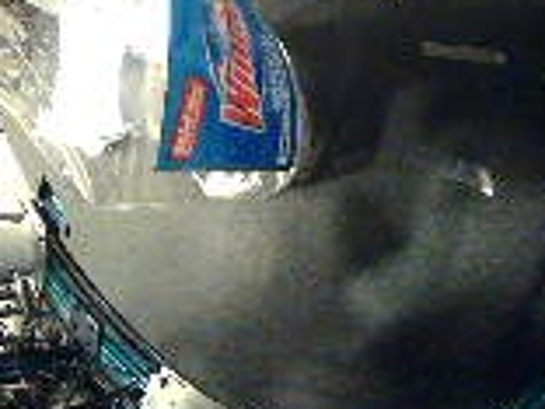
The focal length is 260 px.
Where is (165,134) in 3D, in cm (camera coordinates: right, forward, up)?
(-2.5, 5.8, 1.5)

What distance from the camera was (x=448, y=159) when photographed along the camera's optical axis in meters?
0.126

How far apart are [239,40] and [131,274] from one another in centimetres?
22.4

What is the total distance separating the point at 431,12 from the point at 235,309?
0.224m

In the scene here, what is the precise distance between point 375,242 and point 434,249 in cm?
3.2

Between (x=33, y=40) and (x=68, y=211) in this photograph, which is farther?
(x=68, y=211)

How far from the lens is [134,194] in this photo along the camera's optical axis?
0.067 m

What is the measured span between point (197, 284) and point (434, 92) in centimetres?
19.6

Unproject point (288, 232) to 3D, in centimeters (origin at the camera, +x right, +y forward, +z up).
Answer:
(0.9, 16.6, -1.7)

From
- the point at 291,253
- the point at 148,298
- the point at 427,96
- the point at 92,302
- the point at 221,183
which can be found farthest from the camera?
the point at 92,302

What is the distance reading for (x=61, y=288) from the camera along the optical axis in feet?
1.412

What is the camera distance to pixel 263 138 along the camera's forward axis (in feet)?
0.339

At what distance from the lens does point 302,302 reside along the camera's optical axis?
0.547ft

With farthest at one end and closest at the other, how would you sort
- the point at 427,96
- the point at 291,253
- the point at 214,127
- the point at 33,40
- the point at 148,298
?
the point at 148,298, the point at 291,253, the point at 427,96, the point at 214,127, the point at 33,40

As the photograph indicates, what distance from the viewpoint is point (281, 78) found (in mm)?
114

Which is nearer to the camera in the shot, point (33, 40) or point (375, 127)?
point (33, 40)

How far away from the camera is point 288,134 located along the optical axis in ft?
0.411

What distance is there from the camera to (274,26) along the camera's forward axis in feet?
0.502

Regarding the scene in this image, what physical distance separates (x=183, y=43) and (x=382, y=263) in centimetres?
14.4

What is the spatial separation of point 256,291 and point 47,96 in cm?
16.3

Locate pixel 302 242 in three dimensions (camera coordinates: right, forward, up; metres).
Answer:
(0.017, 0.163, -0.023)

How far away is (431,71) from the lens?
12.2 cm

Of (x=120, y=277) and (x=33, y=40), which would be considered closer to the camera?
(x=33, y=40)
